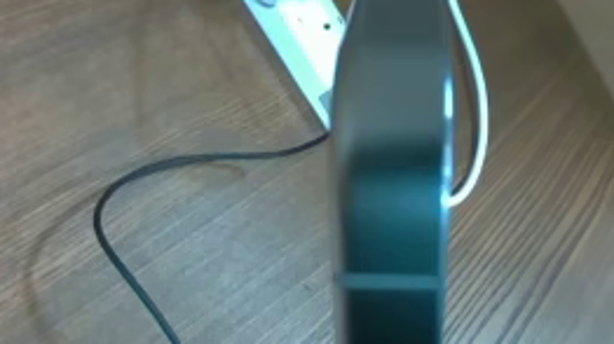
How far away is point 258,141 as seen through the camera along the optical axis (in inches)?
20.94

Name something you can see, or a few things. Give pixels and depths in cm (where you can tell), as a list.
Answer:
- phone [392,181]: 5.4 cm
- black cable [172,333]

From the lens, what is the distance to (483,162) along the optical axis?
676 millimetres

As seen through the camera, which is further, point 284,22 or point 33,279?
point 284,22

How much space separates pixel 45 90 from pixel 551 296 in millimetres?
457

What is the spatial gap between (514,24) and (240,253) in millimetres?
440

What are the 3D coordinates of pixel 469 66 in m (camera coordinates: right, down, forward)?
(0.152, -0.097, 0.707)

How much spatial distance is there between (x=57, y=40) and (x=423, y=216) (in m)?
0.449

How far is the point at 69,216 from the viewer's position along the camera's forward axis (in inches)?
17.13

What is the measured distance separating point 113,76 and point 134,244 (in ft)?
0.348

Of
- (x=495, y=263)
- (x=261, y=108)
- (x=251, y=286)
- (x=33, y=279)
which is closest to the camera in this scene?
(x=33, y=279)

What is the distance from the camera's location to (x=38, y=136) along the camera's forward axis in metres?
0.441

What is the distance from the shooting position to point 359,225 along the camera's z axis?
55 millimetres

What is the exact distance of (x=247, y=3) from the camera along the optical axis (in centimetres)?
56.7

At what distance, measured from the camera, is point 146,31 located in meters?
0.509

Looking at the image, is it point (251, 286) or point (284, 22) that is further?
point (284, 22)

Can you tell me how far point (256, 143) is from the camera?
1.739 feet

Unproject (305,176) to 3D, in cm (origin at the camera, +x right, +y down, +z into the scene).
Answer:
(0.1, 0.4, 54.5)
